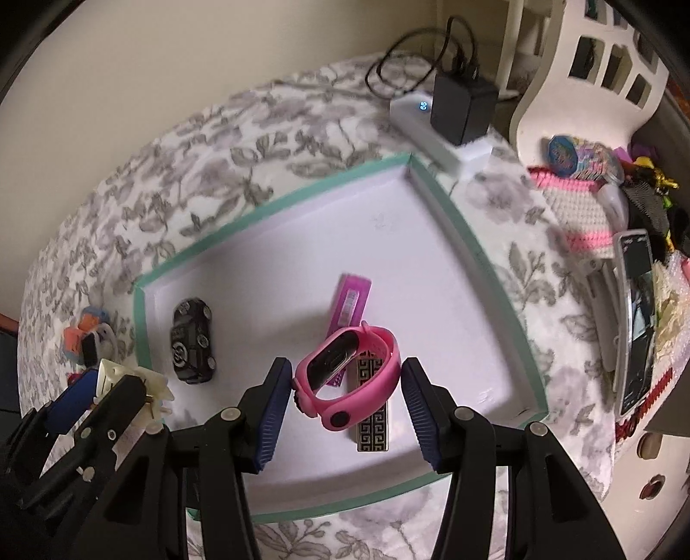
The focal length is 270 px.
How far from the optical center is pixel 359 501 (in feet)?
0.451

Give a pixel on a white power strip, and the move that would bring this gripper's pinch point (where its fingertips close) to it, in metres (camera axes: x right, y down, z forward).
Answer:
(425,129), offset (0.077, -0.196, 0.080)

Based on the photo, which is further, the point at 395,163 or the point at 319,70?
the point at 319,70

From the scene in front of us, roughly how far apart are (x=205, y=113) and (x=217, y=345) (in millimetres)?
392

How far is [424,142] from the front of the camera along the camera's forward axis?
22.2cm

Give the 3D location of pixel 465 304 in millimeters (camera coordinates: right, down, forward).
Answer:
(91, 6, 184)

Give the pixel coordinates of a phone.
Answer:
(636, 315)

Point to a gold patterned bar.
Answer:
(373, 420)

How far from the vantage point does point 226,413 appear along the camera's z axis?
7.3cm

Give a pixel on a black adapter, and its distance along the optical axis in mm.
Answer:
(462, 108), 153 mm

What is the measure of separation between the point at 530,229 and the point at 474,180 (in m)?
0.071

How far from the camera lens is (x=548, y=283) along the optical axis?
178 millimetres

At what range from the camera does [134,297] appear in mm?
199

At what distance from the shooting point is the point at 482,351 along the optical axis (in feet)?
0.565

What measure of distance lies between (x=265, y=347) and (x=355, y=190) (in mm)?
152

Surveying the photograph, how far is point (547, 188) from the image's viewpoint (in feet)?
0.692

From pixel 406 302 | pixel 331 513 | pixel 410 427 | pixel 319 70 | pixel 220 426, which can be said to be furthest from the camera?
pixel 319 70

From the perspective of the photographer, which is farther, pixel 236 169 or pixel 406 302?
pixel 236 169

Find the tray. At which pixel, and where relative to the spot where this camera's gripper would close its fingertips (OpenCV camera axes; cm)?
[276, 203], offset (-5.6, -11.3, 7.3)

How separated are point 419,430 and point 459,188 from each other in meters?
0.214

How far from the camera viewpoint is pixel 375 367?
0.168m

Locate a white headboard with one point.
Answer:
(574, 73)

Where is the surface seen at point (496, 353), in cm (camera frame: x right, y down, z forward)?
(11.3, 4.3, 17.0)
